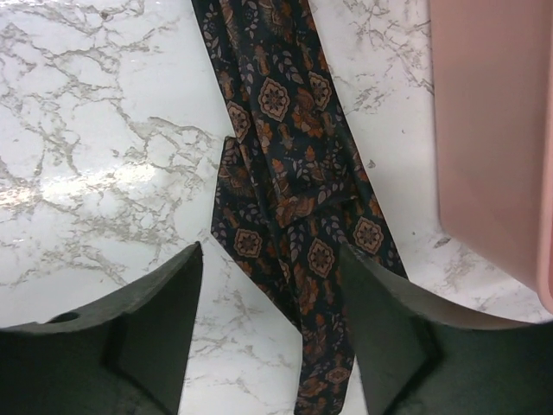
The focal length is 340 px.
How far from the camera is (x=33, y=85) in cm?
16.1

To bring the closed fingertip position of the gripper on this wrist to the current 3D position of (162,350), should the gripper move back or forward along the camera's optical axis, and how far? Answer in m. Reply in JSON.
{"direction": "back", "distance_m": 0.053}

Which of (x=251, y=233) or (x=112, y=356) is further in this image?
(x=251, y=233)

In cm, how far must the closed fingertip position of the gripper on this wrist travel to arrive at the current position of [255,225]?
4.9

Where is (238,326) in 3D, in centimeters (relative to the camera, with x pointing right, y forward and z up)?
(-2.3, 22.0, -7.7)

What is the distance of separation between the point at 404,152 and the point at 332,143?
5.2 centimetres

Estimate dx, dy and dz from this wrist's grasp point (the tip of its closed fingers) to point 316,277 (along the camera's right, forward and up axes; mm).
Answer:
(25, 36, -17)

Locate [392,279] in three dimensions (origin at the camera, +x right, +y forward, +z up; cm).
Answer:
(3.5, 10.1, -2.1)

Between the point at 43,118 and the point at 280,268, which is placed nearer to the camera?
the point at 43,118

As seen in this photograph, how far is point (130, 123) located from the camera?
0.569 ft

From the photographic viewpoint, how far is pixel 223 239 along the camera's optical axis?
0.641 feet

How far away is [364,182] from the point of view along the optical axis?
0.600 feet

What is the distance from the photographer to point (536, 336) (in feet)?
0.14

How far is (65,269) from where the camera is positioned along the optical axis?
7.39 inches

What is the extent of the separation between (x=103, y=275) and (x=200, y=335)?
71 millimetres

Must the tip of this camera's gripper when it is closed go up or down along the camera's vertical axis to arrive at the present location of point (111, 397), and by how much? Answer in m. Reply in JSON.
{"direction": "down", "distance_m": 0.018}

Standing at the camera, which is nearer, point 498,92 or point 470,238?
point 498,92

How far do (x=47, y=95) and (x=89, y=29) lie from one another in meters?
0.04

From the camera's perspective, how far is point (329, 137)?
190 mm

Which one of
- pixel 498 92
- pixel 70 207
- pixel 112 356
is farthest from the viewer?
pixel 70 207

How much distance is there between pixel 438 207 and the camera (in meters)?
0.22

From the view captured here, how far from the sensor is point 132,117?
173mm

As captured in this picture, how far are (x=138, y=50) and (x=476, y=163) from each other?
181 mm

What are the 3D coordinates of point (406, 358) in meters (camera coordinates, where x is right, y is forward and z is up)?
(0.030, 0.076, -0.034)

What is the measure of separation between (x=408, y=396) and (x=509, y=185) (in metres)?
0.12

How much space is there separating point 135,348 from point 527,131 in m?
0.16

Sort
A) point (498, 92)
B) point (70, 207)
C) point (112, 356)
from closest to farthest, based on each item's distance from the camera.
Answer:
point (112, 356) → point (498, 92) → point (70, 207)
